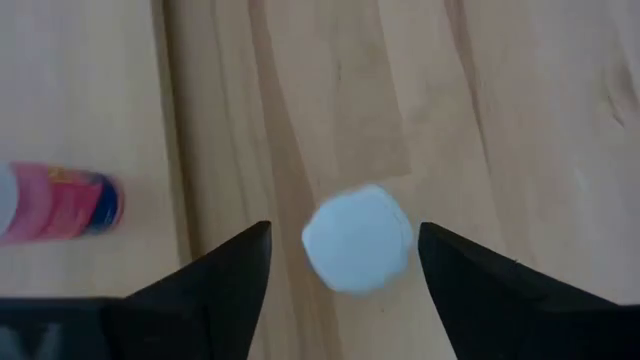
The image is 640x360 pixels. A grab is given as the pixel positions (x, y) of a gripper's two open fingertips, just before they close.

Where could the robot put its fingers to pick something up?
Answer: [[301, 207], [421, 270]]

